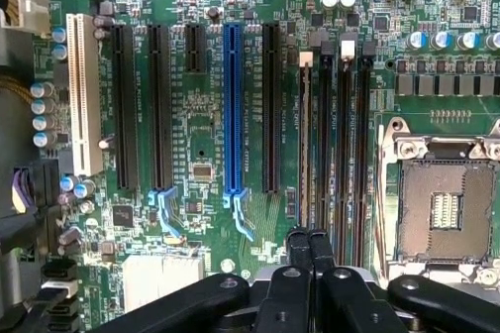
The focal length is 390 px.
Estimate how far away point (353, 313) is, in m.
0.087
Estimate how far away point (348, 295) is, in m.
0.097
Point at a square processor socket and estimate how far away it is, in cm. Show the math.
Pixel: (446, 194)
Edges: (444, 261), (449, 162)
Apparent span = √((449 − 444)² + (261 − 162)²) = 99 px
Physical span ≈ 5.5 cm
Distance = focal length × physical span ÷ apparent span = 390 × 5.5 ÷ 99 = 21.7 cm
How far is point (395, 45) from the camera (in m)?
0.206
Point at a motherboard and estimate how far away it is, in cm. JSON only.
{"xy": [239, 94], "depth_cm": 20.5}
